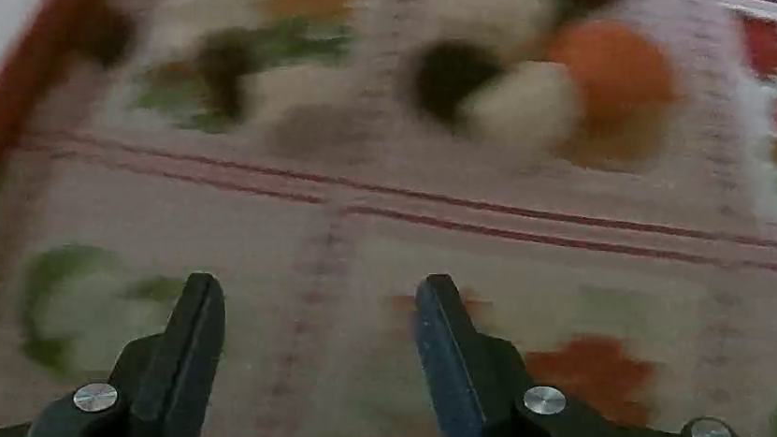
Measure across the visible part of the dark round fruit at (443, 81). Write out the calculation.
Real size: about 2.8 cm
Endpoints: (420, 108), (476, 46)
Size in the image = sqrt((476 - 420)^2 + (108 - 46)^2) = 84 px
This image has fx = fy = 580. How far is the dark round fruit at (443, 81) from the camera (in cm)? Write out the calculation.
Depth = focal length * real size / size in the image = 580 * 2.8 / 84 = 19.3 cm
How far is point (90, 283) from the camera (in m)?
0.18
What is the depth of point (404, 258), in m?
0.16
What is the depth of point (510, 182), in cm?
16.8
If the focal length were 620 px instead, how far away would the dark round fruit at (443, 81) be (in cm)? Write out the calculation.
Depth = focal length * real size / size in the image = 620 * 2.8 / 84 = 20.7 cm
